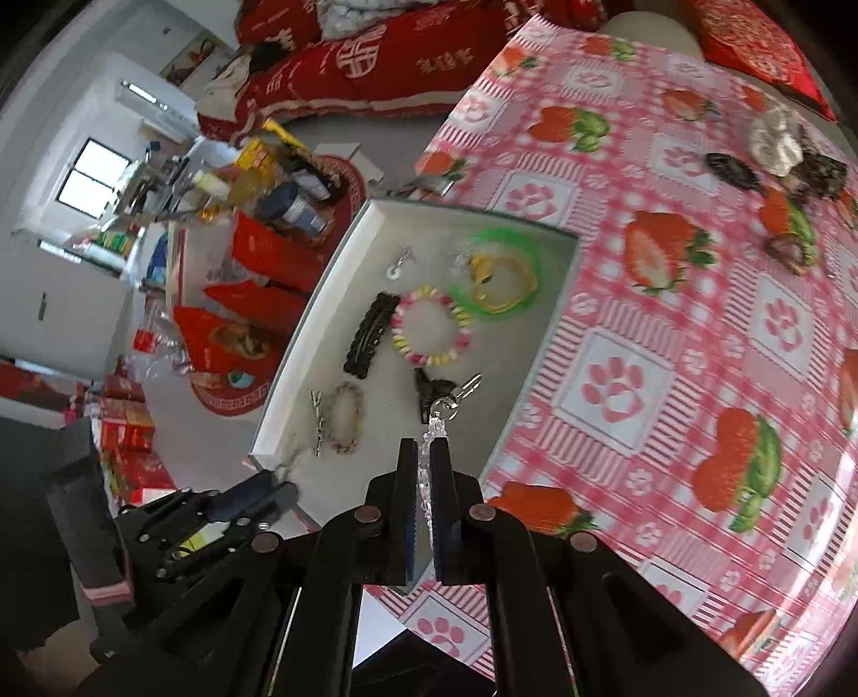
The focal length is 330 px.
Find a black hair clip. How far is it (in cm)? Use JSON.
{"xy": [376, 320], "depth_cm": 28.5}
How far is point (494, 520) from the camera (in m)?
0.069
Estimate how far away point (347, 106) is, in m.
1.129
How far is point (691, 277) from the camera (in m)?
0.183
